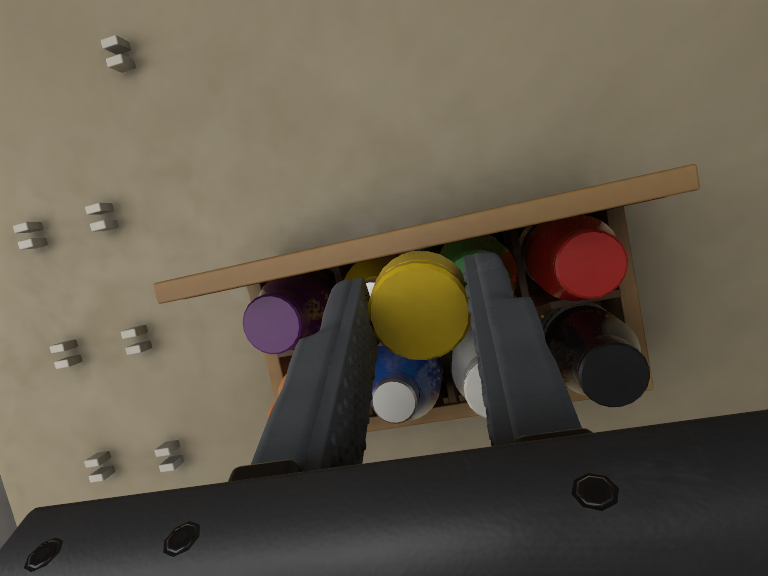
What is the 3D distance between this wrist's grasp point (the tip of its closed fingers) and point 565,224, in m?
0.117

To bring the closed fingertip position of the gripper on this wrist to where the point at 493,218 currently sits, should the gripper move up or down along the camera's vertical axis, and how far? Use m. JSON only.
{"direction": "up", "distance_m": 0.027}

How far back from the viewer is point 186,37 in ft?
1.089

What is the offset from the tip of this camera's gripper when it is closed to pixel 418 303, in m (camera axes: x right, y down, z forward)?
(-0.001, 0.002, -0.012)

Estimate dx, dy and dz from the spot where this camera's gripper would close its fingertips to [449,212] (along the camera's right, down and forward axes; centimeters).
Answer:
(3.1, -5.1, 17.0)

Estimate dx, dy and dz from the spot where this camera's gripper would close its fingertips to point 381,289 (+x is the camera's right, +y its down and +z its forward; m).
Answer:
(-0.012, -0.002, -0.012)

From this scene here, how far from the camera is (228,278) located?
0.202 meters

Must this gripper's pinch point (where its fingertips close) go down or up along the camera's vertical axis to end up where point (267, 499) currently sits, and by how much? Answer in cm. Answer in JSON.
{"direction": "down", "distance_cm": 2.6}

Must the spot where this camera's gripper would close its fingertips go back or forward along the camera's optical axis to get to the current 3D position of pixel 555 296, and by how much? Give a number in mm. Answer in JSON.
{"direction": "forward", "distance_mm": 94}

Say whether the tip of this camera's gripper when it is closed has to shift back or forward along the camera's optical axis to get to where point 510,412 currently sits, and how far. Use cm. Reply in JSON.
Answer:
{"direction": "back", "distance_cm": 6.7}

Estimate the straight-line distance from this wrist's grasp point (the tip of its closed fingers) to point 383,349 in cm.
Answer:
11.5

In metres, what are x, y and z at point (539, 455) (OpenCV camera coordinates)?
(0.019, 0.020, 0.061)

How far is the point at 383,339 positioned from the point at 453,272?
28 millimetres

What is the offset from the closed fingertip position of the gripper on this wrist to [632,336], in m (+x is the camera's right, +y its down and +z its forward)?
(0.108, 0.021, 0.088)

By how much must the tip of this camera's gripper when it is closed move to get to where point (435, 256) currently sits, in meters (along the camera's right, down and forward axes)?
(0.004, -0.011, -0.006)

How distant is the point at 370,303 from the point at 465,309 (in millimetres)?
27

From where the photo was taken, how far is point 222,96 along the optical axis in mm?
334

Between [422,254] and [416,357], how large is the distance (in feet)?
0.098

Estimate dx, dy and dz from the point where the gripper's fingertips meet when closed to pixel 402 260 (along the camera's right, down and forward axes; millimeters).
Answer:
(-6, -10, -9)

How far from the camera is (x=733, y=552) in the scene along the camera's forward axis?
4.6 cm
